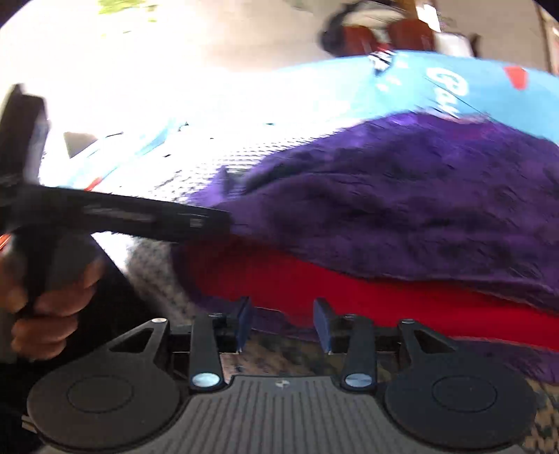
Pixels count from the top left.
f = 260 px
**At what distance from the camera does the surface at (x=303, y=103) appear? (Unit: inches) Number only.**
24.3

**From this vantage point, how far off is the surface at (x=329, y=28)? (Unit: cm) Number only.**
137.4

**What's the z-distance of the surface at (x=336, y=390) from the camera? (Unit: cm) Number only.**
5.2

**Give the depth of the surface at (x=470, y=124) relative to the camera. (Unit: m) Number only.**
0.374

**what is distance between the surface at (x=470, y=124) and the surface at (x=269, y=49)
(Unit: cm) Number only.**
142.7

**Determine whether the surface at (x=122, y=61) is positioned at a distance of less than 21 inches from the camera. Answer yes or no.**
No

